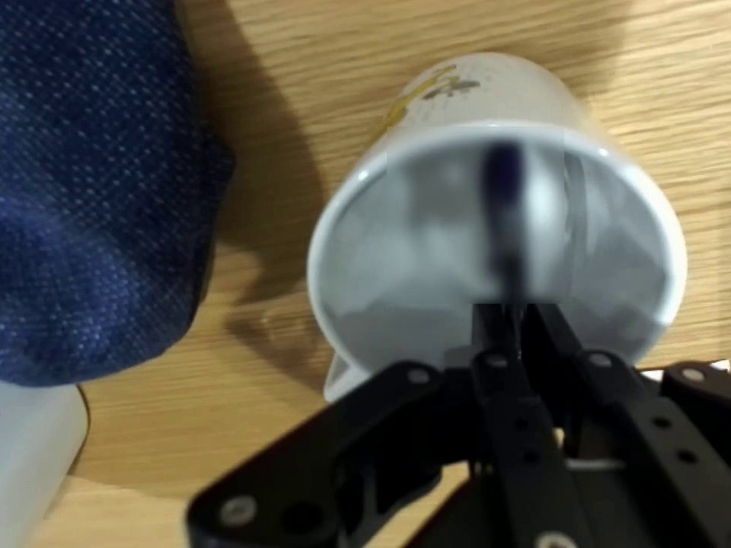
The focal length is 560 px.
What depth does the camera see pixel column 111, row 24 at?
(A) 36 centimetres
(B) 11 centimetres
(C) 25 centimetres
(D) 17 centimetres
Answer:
D
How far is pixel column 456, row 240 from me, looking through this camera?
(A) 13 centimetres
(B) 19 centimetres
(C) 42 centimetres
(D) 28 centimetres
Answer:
B
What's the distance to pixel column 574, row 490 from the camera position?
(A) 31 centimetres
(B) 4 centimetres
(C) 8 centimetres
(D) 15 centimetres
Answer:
C
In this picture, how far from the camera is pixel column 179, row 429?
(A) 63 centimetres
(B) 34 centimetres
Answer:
B
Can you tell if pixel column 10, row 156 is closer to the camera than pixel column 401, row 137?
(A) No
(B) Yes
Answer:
A
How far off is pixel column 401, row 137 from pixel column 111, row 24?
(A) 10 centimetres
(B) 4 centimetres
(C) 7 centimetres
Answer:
A
